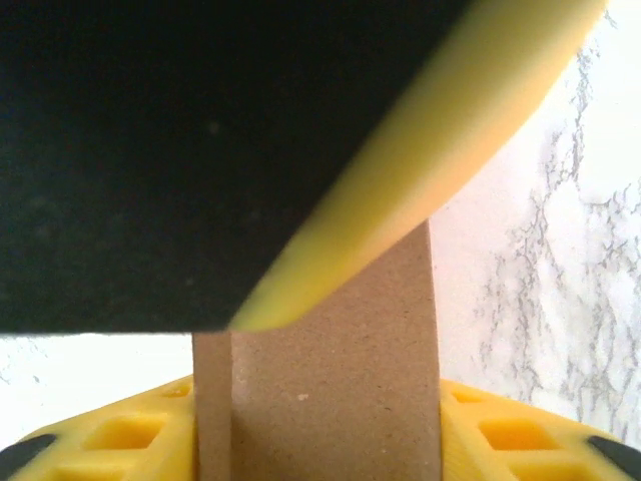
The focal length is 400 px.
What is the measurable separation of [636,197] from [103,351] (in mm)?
357

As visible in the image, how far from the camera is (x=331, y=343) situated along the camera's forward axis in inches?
2.91

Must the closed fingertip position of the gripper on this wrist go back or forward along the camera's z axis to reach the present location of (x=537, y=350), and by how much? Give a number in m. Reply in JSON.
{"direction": "forward", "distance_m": 0.151}

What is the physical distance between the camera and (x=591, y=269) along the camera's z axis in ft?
0.842

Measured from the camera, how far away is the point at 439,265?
250mm

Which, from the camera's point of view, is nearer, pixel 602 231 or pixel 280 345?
pixel 280 345

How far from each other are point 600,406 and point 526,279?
88mm

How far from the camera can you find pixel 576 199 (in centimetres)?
26.5

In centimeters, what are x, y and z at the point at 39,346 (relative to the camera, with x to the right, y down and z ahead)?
(-16.0, 5.8, 22.2)

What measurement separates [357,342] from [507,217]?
22.1cm

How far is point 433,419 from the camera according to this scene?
0.072 m

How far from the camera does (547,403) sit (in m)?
0.239

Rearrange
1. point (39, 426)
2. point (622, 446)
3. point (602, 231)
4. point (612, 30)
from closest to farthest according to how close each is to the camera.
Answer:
point (622, 446), point (39, 426), point (602, 231), point (612, 30)

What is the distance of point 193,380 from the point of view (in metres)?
0.072

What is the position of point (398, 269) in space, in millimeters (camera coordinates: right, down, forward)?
(15, 5, 76)

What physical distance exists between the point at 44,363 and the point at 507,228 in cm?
29.2

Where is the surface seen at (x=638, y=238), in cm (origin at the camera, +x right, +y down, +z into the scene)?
(21.5, -0.3, 26.3)

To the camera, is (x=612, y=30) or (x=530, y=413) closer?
(x=530, y=413)

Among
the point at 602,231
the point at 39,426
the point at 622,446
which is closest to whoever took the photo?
the point at 622,446

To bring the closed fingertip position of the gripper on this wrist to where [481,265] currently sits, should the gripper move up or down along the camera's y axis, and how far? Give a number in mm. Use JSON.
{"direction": "up", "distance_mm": 22}

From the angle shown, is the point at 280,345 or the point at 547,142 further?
the point at 547,142

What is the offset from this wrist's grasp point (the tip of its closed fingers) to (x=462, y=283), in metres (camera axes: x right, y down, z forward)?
(0.089, -0.011, 0.155)

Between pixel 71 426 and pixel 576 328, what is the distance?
0.905 ft

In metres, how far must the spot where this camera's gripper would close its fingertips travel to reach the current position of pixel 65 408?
0.197

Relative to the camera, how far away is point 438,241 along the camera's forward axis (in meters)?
0.253

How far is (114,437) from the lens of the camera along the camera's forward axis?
71 mm

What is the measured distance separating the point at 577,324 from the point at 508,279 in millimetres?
52
